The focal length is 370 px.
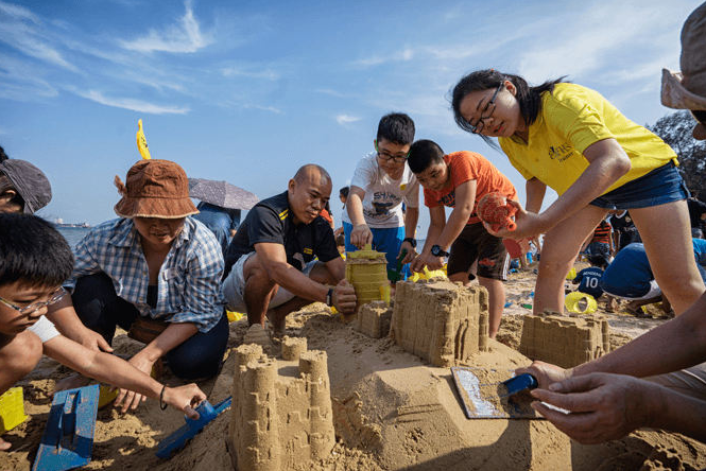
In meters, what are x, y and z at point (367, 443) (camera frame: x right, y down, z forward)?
(0.07, 0.96, 1.71)

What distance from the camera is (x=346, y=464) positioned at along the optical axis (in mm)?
1627

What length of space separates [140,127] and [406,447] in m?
3.48

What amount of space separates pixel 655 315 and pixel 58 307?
646 cm

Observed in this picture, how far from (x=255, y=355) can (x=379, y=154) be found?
2.29 meters

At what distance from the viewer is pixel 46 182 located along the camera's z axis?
2766 mm

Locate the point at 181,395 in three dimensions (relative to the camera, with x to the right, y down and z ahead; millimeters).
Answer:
(-899, 836, 1944)

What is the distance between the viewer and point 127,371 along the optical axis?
199cm

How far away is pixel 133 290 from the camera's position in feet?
8.54

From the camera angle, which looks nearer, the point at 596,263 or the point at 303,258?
the point at 303,258

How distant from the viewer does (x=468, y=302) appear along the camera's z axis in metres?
1.98

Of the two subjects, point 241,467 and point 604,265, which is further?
point 604,265

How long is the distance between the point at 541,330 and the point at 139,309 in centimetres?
273

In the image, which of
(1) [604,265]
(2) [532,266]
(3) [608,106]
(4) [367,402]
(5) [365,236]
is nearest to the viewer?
(4) [367,402]

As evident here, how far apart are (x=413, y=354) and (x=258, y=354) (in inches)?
33.2

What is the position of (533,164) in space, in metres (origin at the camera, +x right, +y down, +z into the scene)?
(1.24, -0.49, 2.56)

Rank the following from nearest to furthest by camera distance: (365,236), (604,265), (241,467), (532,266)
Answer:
(241,467), (365,236), (604,265), (532,266)

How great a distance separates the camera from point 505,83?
230cm

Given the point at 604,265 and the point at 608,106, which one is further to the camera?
the point at 604,265

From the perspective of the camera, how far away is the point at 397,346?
2171mm

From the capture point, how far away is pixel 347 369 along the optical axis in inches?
82.9

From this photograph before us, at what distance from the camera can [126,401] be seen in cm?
208

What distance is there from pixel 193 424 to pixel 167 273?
1.09 meters
